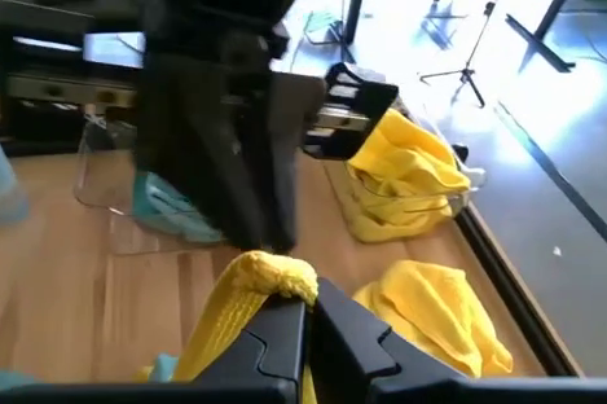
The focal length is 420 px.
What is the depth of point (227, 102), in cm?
16.7
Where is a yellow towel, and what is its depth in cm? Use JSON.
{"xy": [407, 176], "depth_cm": 53.2}
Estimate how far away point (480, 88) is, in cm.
253.2
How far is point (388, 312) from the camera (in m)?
0.493
